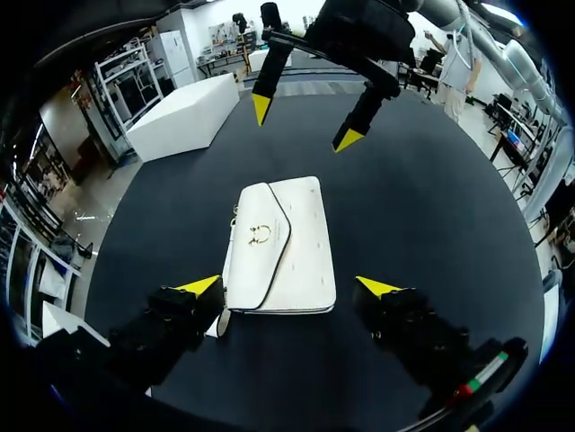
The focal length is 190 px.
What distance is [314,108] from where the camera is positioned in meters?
0.596

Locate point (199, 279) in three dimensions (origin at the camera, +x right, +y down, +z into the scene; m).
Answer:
(-0.146, 0.108, 0.282)

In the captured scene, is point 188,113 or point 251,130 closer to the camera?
point 188,113

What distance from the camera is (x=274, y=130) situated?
519 mm

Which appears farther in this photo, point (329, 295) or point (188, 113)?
point (188, 113)

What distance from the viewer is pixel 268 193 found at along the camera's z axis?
0.296 m

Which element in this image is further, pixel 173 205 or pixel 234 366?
pixel 173 205

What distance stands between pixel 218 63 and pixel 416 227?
556.1cm

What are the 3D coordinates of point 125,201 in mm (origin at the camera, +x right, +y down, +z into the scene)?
(-506, -43, 435)

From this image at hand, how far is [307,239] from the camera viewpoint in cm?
24.5

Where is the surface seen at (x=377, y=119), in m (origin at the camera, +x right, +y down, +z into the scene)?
(0.303, -0.319, 0.527)

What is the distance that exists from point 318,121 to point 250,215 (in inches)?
16.38

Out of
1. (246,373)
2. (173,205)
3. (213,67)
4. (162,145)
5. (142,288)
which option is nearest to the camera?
(246,373)

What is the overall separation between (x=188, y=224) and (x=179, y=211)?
55 millimetres

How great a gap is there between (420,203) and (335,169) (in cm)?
20.1

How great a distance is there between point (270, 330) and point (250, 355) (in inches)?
1.97

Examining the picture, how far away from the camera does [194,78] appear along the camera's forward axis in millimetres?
3629

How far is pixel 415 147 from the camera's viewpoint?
42.8 cm

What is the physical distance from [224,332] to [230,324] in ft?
0.054

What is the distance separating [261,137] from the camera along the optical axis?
0.508 metres

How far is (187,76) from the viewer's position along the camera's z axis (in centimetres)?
333.5

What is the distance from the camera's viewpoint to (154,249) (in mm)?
324

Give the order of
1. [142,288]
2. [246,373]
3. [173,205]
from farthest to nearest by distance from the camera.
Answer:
[173,205] → [142,288] → [246,373]
